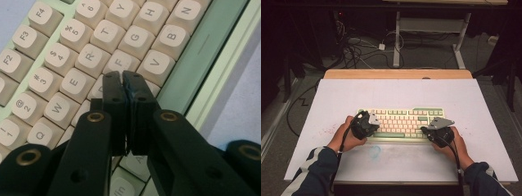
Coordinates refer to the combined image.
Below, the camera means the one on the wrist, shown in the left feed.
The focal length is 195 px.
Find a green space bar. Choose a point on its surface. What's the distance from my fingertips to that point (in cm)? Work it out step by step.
Where the fingertips would meet: at (119, 92), depth: about 10.8 cm
Green space bar: at (206, 46), depth: about 14.0 cm
Ahead = object depth - fingertip depth = 14.0 - 10.8 = 3.2 cm
Right of the fingertips: about 6.5 cm
Down from the fingertips: about -3.4 cm
Straight-line distance = sqrt(ahead^2 + right^2 + down^2) = sqrt(3.2^2 + 6.5^2 + (-3.4)^2) = 8.0 cm
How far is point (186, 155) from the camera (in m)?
0.060
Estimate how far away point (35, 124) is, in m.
0.143
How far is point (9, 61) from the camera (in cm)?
15.8
